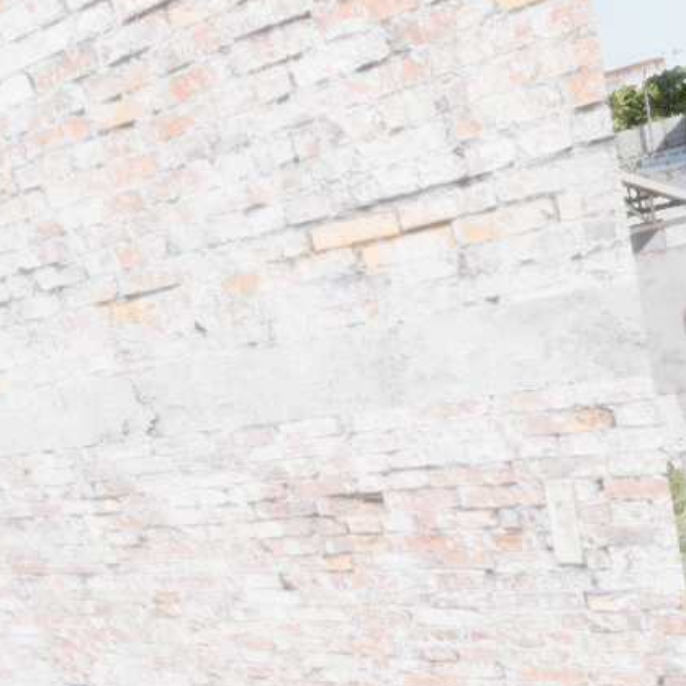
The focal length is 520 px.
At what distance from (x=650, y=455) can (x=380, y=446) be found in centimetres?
93

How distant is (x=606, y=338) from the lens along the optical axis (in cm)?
151

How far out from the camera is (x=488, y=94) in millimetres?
1406

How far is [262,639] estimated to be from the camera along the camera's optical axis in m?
2.65

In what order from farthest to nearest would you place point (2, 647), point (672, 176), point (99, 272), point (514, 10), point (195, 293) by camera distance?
point (672, 176) → point (2, 647) → point (99, 272) → point (195, 293) → point (514, 10)

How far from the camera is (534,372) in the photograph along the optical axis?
1639 millimetres

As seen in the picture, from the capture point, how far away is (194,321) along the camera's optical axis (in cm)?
210

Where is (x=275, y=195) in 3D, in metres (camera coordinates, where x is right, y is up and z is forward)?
(-0.22, 0.49, 1.77)

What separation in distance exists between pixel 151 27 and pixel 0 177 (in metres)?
0.94

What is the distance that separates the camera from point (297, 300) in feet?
6.19

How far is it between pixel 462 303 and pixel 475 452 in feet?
1.81

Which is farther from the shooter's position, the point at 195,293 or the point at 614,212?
the point at 195,293

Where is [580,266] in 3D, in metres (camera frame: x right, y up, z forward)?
(0.70, 0.23, 1.47)

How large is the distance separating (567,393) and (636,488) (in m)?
0.40

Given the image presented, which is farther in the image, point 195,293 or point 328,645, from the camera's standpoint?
point 328,645

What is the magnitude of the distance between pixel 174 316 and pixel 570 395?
1495 millimetres

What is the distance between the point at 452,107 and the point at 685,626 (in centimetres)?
193

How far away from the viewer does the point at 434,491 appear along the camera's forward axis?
196 cm

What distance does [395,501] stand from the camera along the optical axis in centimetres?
204

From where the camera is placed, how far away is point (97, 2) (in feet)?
5.82

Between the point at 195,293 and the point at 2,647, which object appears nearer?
the point at 195,293

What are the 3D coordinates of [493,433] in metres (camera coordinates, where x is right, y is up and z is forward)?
(0.53, -0.31, 1.77)

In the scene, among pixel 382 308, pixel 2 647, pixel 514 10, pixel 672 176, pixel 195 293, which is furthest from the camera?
pixel 672 176
